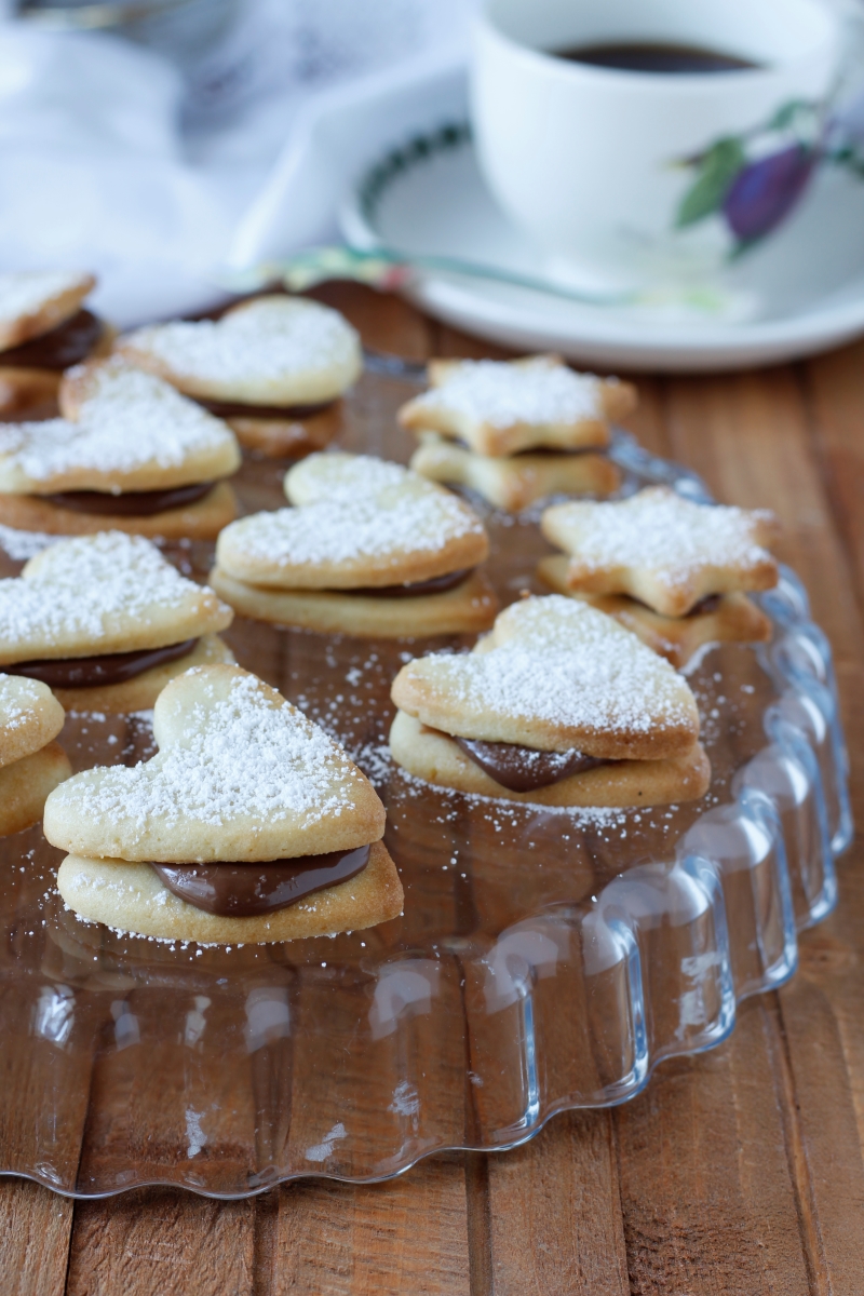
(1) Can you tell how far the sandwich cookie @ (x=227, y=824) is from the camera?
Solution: Approximately 35 centimetres.
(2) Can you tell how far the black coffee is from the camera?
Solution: Approximately 58 centimetres.
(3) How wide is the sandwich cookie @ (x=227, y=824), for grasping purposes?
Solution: Approximately 5 centimetres.
